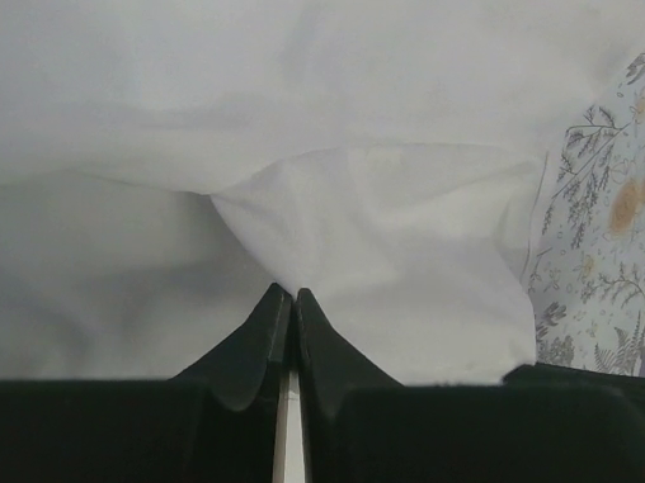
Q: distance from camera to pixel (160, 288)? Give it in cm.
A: around 15.2 centimeters
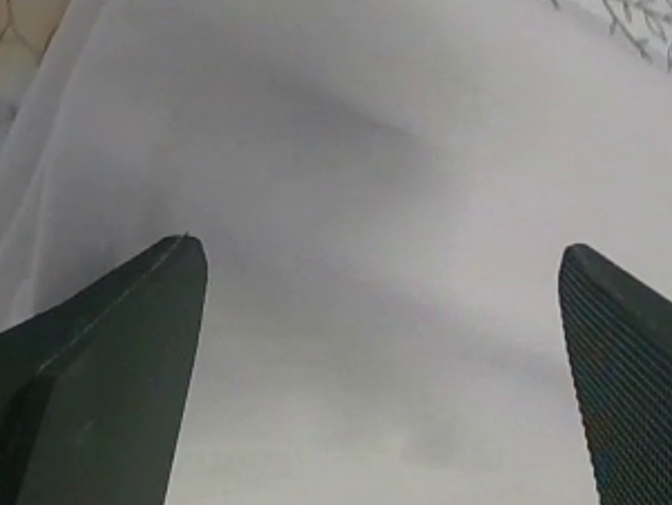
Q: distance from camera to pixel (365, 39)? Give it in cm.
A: around 15.9 centimeters
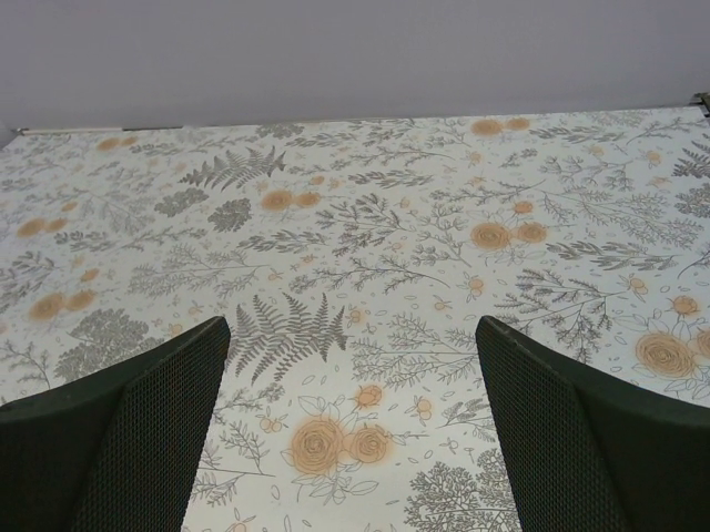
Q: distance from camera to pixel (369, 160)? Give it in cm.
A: around 56.9 centimeters
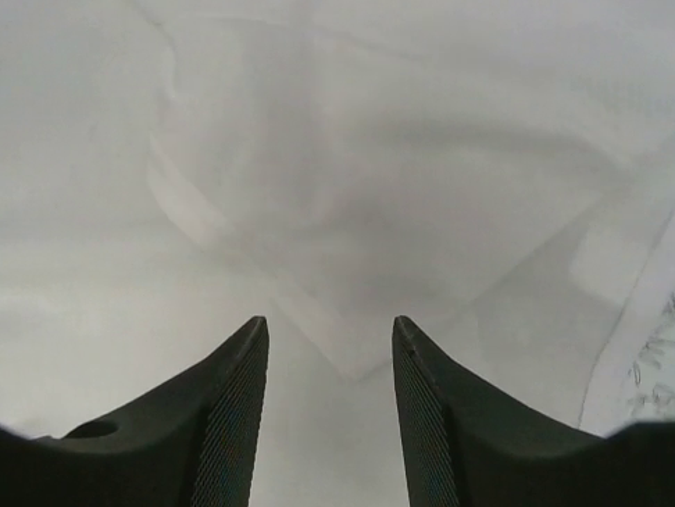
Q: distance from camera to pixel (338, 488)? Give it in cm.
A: around 23.8 centimeters
